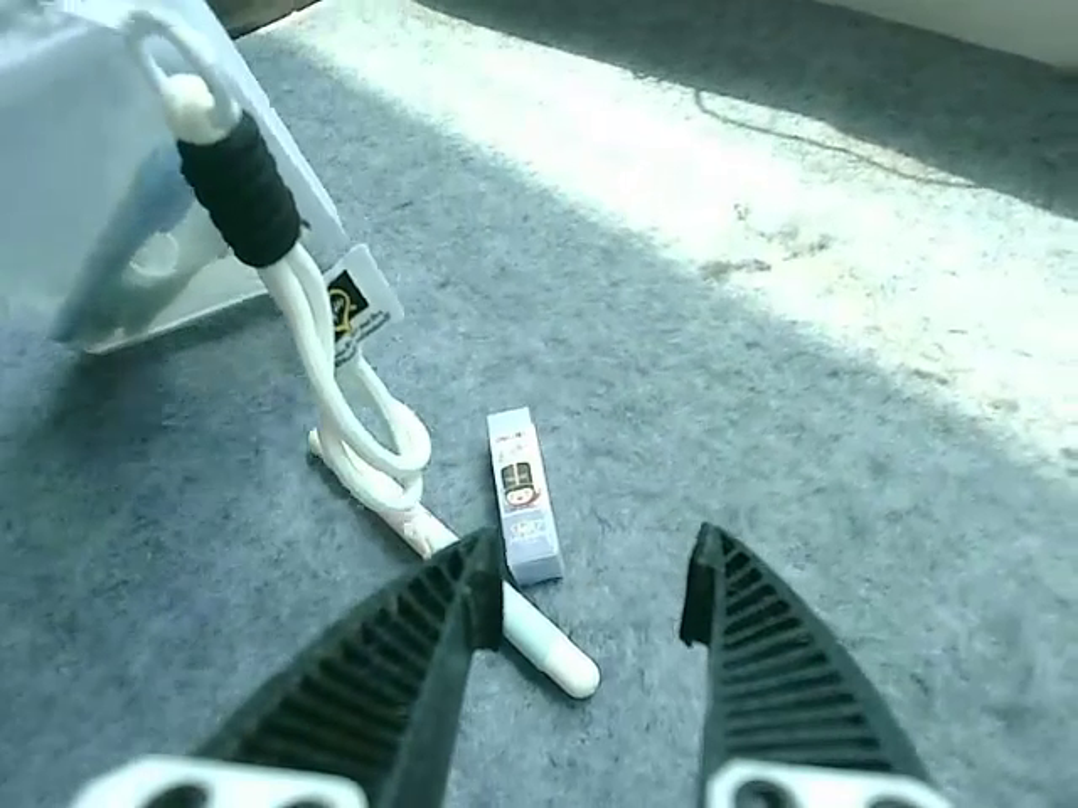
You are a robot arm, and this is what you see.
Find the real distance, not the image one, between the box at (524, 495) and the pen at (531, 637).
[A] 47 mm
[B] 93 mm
A

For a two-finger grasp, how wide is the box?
17 mm.

